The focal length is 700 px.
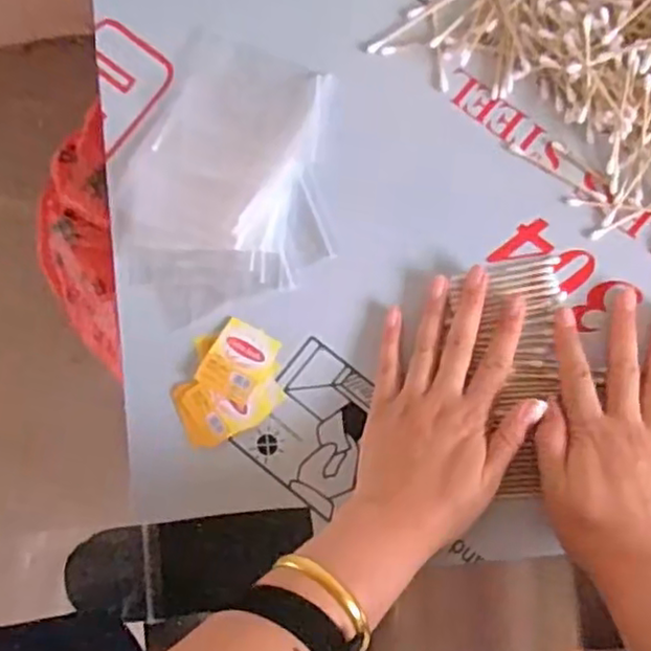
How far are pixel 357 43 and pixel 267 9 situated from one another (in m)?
0.068

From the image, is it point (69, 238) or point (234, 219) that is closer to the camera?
point (234, 219)

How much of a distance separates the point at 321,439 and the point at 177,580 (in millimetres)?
134

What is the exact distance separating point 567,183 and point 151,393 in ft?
1.014

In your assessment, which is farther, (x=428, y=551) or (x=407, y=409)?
(x=407, y=409)

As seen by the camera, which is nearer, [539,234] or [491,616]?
[491,616]

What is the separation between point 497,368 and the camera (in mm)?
427

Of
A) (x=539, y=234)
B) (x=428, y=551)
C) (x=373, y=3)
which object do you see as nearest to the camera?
(x=428, y=551)

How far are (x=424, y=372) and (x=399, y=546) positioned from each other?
11.8 centimetres

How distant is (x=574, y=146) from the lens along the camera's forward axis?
47.0cm

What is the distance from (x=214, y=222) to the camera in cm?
49.9

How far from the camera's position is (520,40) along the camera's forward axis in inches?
19.23

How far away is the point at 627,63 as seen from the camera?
447 mm

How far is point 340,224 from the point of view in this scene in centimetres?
49.0

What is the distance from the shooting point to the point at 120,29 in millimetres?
563

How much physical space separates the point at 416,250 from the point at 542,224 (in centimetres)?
8.5

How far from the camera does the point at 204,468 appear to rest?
1.548 ft

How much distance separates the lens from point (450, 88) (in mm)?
500

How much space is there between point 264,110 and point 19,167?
0.812m

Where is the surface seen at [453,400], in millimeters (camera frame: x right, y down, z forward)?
(81, 48, 425)

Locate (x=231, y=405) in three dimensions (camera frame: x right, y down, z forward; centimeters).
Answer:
(-5.9, 5.7, 47.4)

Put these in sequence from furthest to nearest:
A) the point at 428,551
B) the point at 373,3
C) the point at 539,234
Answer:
the point at 373,3, the point at 539,234, the point at 428,551

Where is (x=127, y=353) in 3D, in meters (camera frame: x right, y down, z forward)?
(-0.130, 0.024, 0.500)
